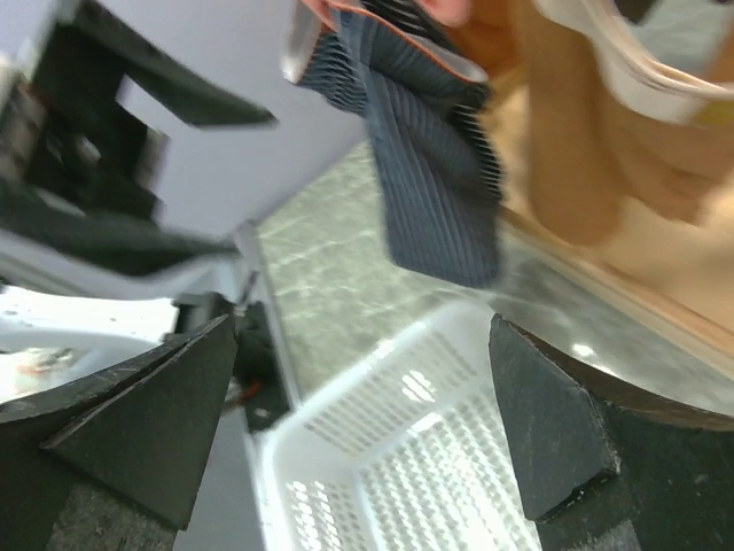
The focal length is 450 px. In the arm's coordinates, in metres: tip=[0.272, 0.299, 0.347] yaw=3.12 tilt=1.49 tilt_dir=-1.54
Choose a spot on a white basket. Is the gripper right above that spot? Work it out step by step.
White basket: pixel (380, 459)
Where the gripper would land: (564, 482)
Offset right in the picture ≈ -0.180 m
Offset up in the picture ≈ 0.036 m
Picture right, in the arm's axes = (cos(yaw), sin(yaw)) = (cos(3.12), sin(3.12)) = (-1.000, 0.022)
Picture up, in the arm's axes = (-sin(yaw), cos(yaw)) = (-0.022, -1.000)
Move = offset right × picture right + offset up × picture up = -0.180 × (-1.000, 0.022) + 0.036 × (-0.022, -1.000) = (0.179, -0.040) m
Goal = tip + move = (0.272, 0.299) + (0.179, -0.040) = (0.451, 0.259) m
Distance to move = √(0.179² + (-0.040)²) = 0.183 m
Lined up (within 0.02 m)? 0.183 ≥ 0.02, so no
